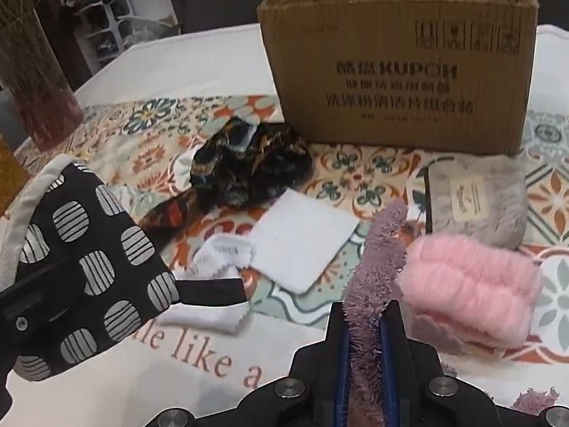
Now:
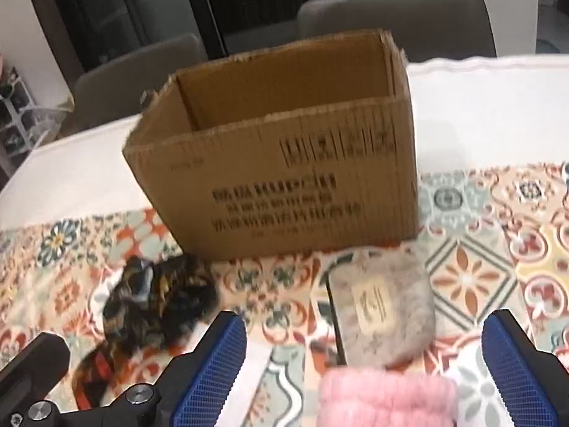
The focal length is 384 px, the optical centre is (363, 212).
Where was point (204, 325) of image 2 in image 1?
[293, 192]
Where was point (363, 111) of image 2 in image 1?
[496, 9]
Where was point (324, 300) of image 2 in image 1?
[419, 190]
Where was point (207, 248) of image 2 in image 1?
[313, 123]
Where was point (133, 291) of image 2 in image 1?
[231, 142]
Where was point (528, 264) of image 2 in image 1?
out of view
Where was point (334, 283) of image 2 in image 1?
[433, 175]
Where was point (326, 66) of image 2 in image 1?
out of view
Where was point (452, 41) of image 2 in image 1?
[565, 15]
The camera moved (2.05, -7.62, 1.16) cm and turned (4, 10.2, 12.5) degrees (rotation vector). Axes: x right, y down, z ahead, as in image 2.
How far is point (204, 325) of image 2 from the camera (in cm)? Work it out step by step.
In image 1: (293, 192)
Lens distortion: too large to triangulate
Estimated depth ≈ 31.1 cm
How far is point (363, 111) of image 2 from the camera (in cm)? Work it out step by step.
In image 1: (496, 9)
Lens distortion: too large to triangulate
Estimated depth ≈ 24.9 cm
